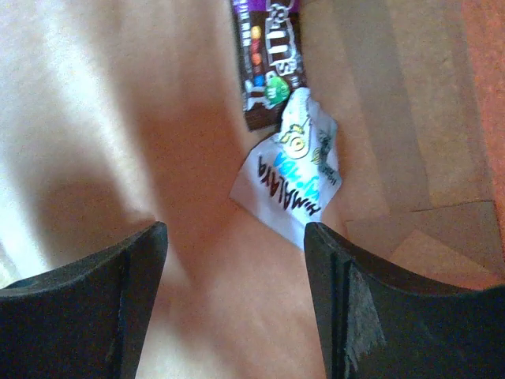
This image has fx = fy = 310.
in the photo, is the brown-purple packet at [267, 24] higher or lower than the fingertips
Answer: In the photo, the brown-purple packet at [267, 24] appears higher than the fingertips.
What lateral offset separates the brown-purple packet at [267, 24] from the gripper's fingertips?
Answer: I'd say 0.020 m to the right.
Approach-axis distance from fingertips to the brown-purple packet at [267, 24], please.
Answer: Still 0.138 m.
